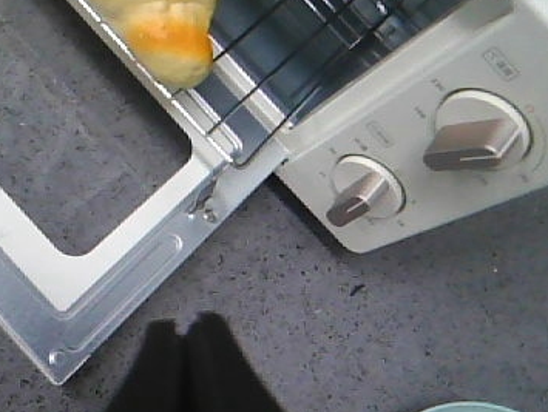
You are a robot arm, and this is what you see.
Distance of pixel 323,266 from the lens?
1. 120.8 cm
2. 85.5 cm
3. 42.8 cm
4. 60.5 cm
3.

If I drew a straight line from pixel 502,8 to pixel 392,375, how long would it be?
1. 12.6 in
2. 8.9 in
2.

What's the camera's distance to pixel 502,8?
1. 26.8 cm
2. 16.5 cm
1.

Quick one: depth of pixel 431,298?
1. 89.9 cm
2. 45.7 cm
2.

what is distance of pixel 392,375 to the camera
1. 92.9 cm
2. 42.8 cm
2.

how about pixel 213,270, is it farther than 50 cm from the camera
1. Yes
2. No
2.

